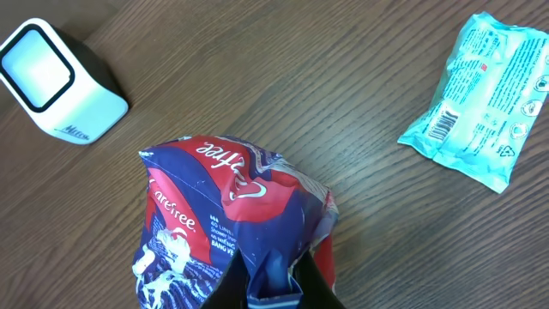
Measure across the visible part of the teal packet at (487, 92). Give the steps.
Physical size ~ 12.0 cm
Opposite edges: (450, 168), (520, 27)
Size in the image = sqrt((520 - 450)**2 + (168 - 27)**2) = 157 px
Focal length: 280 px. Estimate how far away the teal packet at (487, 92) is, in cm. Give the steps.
Depth = focal length * physical size / size in the image = 280 * 12.0 / 157 = 21.4 cm
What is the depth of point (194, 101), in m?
0.332
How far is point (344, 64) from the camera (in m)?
0.282
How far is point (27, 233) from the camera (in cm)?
37.7
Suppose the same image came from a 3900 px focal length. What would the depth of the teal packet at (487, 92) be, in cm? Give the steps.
Depth = focal length * physical size / size in the image = 3900 * 12.0 / 157 = 298.1 cm
